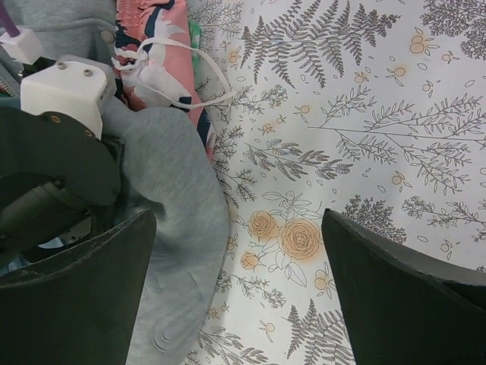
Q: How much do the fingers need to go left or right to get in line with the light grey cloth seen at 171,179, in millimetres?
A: left by 56 millimetres
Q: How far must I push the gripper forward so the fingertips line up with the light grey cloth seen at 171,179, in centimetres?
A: about 8.1 centimetres
